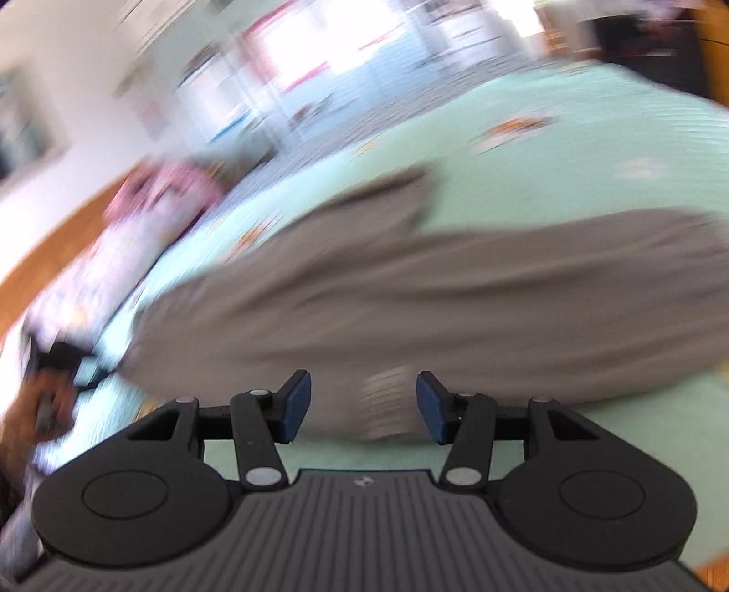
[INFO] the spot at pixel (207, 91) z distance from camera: 213.8cm
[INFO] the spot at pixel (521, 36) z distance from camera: 233.1cm
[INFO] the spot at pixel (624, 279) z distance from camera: 18.2cm
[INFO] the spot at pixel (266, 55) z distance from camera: 195.9cm
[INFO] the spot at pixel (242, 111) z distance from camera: 225.8cm
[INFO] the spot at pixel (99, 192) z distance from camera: 142.1cm
